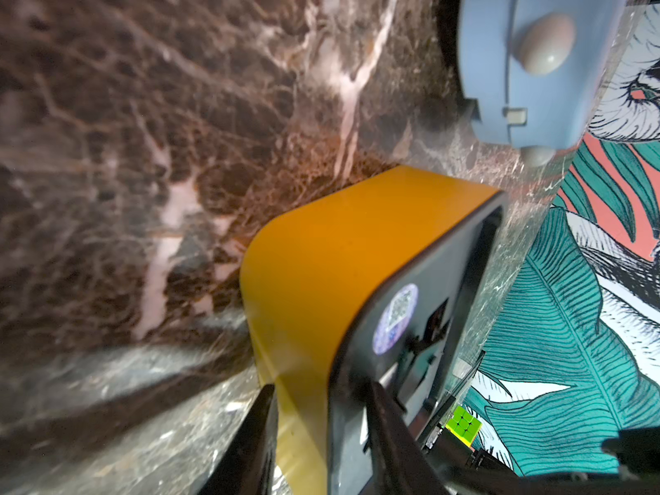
- pixel 496,236 camera distance: 11.5 cm
- more remote of pixel 182,335 and pixel 462,282: pixel 462,282
- pixel 571,401 distance from pixel 462,282: 74.5 cm
- measured depth of pixel 295,403: 8.0 cm
- depth reading for pixel 561,260: 61.3 cm
- range to pixel 571,401: 63.2 cm
- camera-to-pixel 521,181 distance: 30.5 cm
- distance from pixel 561,260 to pixel 496,236: 65.5 cm
